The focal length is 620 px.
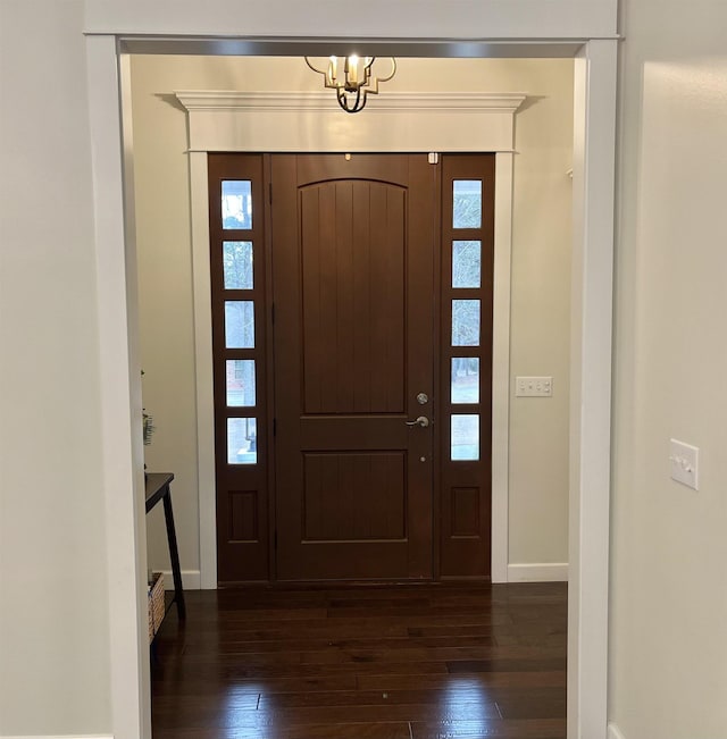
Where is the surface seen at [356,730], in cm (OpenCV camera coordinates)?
(-3, 125, 213)

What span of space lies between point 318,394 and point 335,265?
0.68m

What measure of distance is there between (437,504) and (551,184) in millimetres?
1789

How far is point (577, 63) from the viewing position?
1.83 m

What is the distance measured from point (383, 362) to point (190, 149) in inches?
57.2

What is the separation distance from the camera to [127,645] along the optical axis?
1826 mm

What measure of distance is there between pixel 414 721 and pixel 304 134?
265 centimetres

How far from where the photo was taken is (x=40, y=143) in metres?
1.73

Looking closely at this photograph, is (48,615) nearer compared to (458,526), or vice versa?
(48,615)

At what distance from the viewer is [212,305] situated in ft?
10.4

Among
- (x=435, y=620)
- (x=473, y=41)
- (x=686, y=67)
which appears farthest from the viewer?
(x=435, y=620)

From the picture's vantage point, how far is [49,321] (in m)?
1.78

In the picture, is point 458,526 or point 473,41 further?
point 458,526

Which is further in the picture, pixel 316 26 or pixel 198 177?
pixel 198 177

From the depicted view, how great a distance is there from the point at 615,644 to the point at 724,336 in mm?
1039

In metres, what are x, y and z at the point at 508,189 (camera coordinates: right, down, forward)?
(0.75, -0.93, 3.17)

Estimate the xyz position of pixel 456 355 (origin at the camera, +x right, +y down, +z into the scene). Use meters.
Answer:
(0.49, -0.07, 3.26)

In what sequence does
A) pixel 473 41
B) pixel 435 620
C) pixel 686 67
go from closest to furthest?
pixel 686 67
pixel 473 41
pixel 435 620

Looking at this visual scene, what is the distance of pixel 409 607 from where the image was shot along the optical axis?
3.05 m

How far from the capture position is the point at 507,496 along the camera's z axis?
3312 millimetres

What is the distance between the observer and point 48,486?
1.82 metres

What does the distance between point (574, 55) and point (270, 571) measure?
274 cm

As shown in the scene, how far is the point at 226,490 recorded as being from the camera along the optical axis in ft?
10.7
